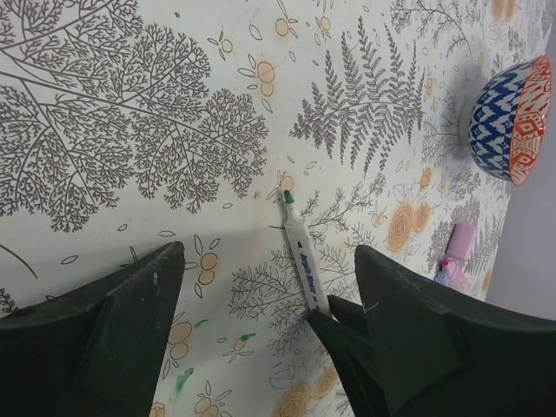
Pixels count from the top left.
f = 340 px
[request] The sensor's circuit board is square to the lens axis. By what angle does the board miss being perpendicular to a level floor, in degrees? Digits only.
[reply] 44
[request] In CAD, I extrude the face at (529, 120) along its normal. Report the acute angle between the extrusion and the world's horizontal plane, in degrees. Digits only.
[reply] 16
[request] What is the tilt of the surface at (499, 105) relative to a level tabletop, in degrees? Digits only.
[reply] 73
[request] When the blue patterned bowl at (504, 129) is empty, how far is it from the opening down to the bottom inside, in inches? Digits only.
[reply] 2.0
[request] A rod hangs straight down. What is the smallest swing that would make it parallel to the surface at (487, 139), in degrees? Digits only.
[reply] 20
